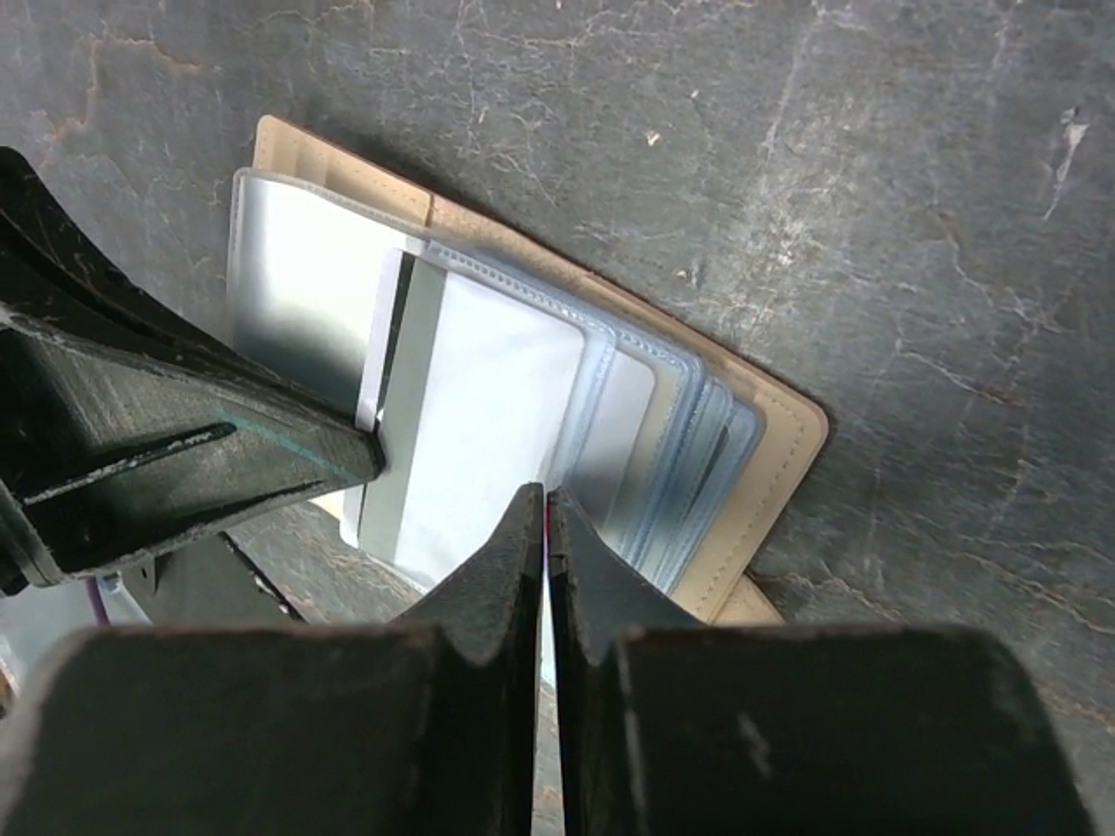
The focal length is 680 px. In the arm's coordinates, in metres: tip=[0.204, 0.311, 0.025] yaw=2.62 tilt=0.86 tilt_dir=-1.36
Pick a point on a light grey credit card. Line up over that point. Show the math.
Light grey credit card: pixel (488, 427)
Spot straight below the gripper: (586, 479)
Gap right in the image ≈ -0.018 m
Gap up in the image ≈ 0.013 m
Image right, in the arm's axes = (cos(yaw), sin(yaw)) = (cos(2.62), sin(2.62)) = (-0.867, 0.498)
Image up, in the arm's axes = (-sin(yaw), cos(yaw)) = (-0.498, -0.867)
Move = gap right · image right + gap up · image up = -0.018 · (-0.867, 0.498) + 0.013 · (-0.498, -0.867) = (0.009, -0.020) m
New position = tip + move = (0.204, 0.311) + (0.009, -0.020) = (0.213, 0.291) m
Distance to move = √(0.009² + (-0.020)²) = 0.022 m
Lined up before moving (within 0.02 m)? 0.022 ≥ 0.02, so no
